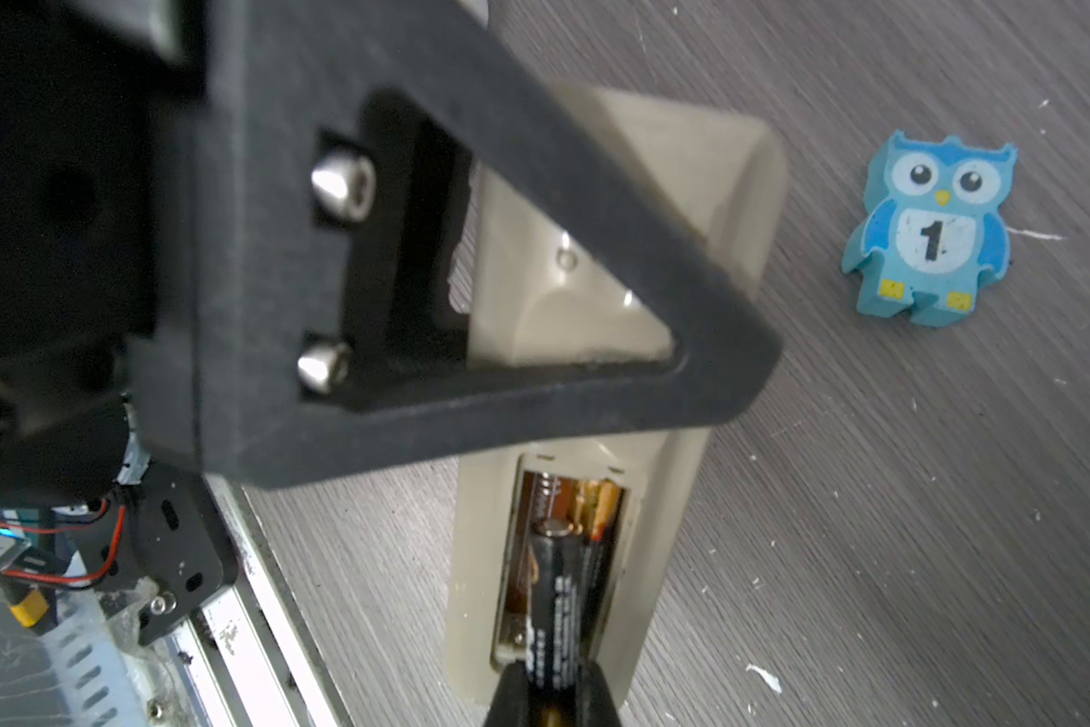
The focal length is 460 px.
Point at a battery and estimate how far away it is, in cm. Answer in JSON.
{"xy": [555, 538], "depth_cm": 8.5}
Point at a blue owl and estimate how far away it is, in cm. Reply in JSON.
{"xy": [929, 246], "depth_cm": 19.0}
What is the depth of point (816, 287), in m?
0.21
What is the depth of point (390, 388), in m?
0.07
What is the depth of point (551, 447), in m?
0.09
